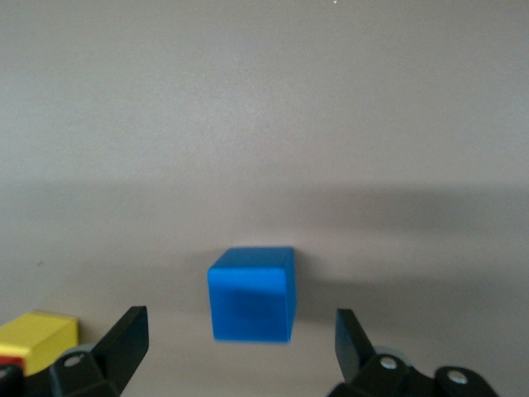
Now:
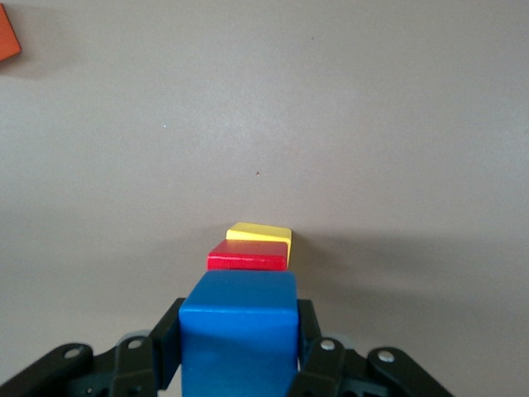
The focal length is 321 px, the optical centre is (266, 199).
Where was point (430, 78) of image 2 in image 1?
[190, 165]
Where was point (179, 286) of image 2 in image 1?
out of view
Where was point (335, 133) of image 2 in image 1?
[103, 225]
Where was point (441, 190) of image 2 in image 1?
hidden
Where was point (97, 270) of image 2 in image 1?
out of view
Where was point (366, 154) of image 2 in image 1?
[136, 247]
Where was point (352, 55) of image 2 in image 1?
[109, 142]
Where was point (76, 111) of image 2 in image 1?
out of view
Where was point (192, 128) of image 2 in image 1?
out of view
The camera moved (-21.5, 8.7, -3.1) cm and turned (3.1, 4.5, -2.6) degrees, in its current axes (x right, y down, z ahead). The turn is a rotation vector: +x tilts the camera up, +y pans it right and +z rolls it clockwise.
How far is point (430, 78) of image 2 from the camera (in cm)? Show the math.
Match in image 1: (190, 165)
Lens distortion: small
Corrected for the turn = (190, 165) rotated by (-3.1, -4.5, 2.6) degrees = (165, 178)
Disparity in x = 165 - 430 = -265 px
Pixels from centre = 165 - 266 = -101 px
Depth = (focal length * move right - pixels from centre * move ahead) / disparity = (321 * (-21.5) - (-101) * (-3.1)) / (-265) = (-6901.5 - 313.1) / (-265) = -7214.6 / (-265) = 27.2 cm
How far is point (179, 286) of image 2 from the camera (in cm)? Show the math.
Match in image 1: out of view, so can't triangulate
Depth by eye ≈ 30.2 cm
